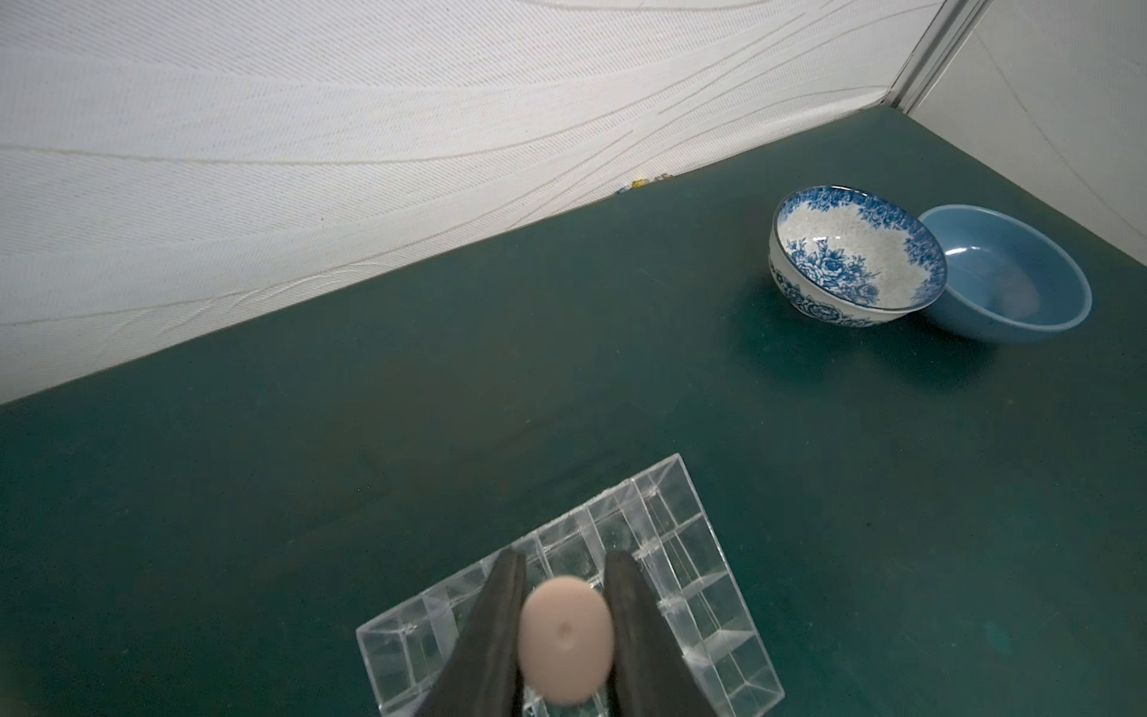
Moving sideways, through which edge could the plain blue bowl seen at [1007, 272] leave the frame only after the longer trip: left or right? Left
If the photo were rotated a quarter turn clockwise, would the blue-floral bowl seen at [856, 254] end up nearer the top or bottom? Bottom
